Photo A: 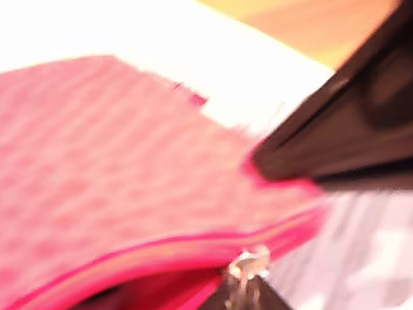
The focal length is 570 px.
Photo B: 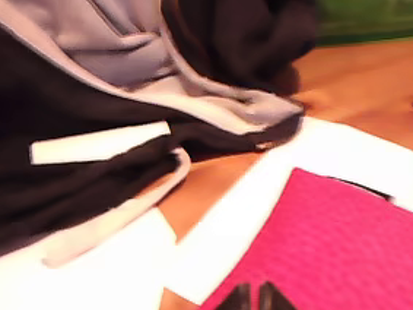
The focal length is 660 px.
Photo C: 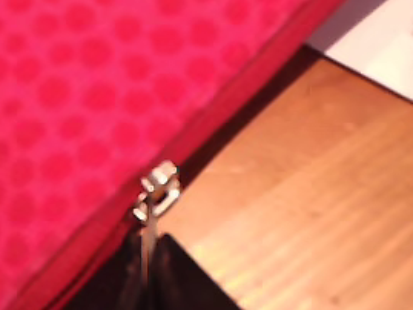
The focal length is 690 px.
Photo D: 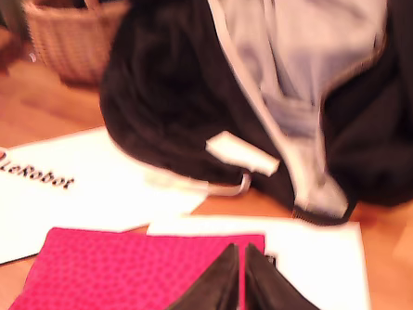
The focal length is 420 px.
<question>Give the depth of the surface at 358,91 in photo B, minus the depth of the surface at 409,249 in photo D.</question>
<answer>20.2 centimetres</answer>
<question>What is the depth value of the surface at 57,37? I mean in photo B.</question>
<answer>roughly 48.6 centimetres</answer>
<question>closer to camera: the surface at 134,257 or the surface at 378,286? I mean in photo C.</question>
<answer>the surface at 134,257</answer>
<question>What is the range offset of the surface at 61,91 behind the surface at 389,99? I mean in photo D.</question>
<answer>roughly 29.7 centimetres</answer>
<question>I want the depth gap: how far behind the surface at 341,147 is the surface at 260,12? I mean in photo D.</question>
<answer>roughly 7.5 centimetres</answer>
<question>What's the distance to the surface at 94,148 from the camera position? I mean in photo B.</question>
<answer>roughly 48.6 centimetres</answer>
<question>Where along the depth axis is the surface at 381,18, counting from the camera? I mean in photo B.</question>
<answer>roughly 61.8 centimetres</answer>
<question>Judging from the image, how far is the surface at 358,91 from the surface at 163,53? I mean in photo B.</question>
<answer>roughly 17.3 centimetres</answer>
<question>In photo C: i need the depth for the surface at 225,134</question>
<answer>roughly 20.2 centimetres</answer>
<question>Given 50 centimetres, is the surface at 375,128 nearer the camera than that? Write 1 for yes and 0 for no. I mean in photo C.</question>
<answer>1</answer>
